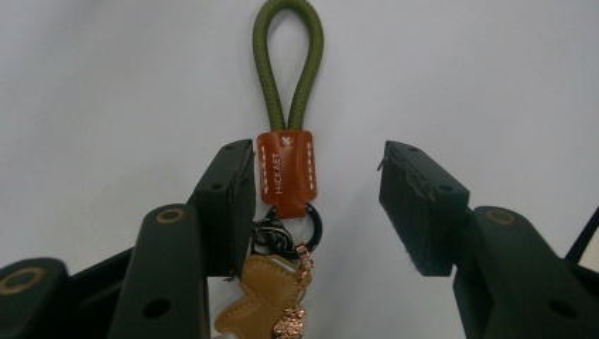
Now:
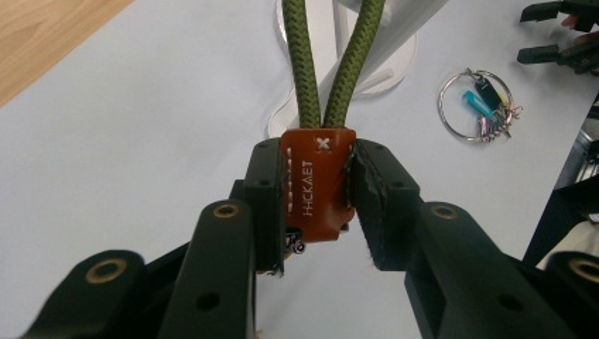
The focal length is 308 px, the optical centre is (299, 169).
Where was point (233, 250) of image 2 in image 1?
on the gripper
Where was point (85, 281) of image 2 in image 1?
on the gripper
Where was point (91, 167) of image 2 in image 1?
out of view
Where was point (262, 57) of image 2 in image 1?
out of view
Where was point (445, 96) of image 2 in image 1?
out of view
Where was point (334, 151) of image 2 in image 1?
moved
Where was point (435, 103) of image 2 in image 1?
out of view
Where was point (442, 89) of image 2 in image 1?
out of view
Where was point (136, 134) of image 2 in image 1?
out of view
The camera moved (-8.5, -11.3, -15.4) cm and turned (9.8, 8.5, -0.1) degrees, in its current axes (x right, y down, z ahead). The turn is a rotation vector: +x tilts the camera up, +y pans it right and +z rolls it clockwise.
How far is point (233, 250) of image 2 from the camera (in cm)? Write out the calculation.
In image 1: it moves with the camera, so can't triangulate
Depth ~ 6.3 cm
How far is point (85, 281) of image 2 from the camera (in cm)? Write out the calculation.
In image 1: it moves with the camera, so can't triangulate
Depth ~ 5.6 cm
